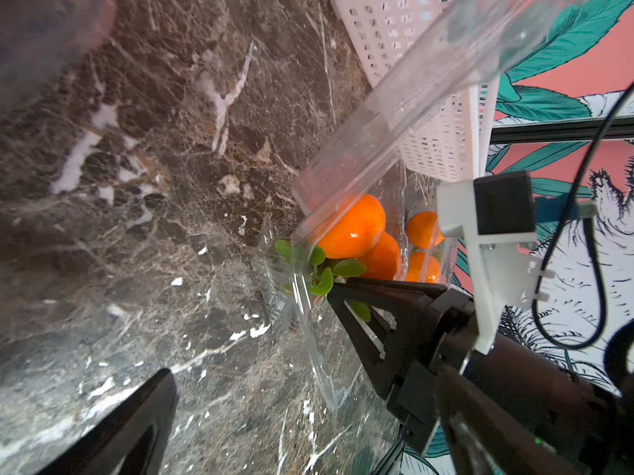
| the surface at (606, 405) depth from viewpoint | 0.130 m |
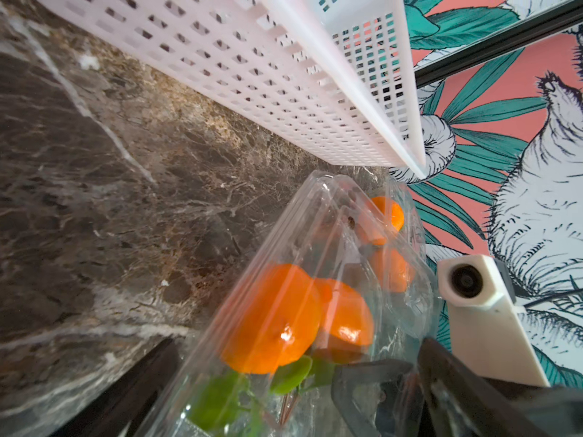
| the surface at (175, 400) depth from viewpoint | 0.133 m |
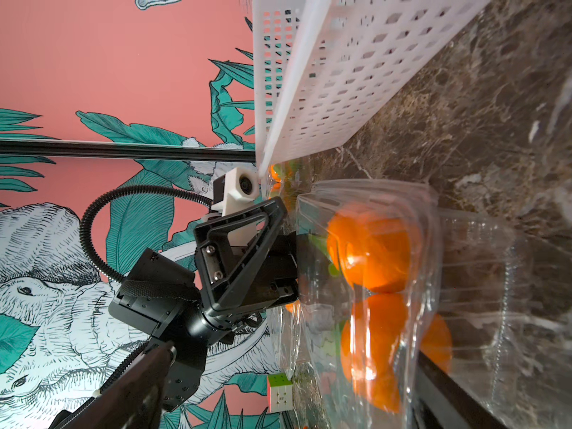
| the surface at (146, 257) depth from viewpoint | 0.245 m |
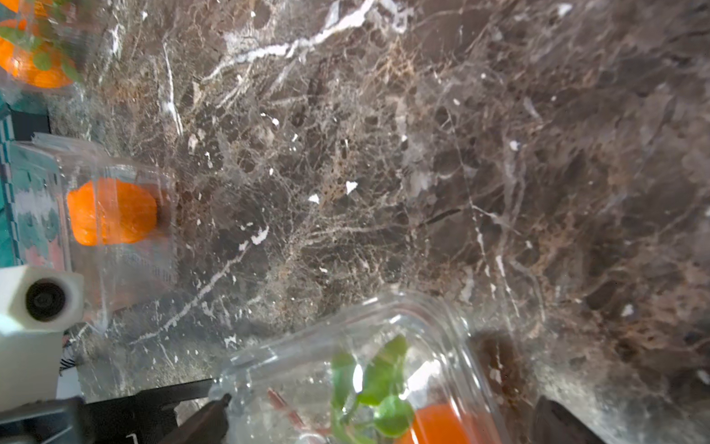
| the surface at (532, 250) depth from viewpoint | 0.118 m |
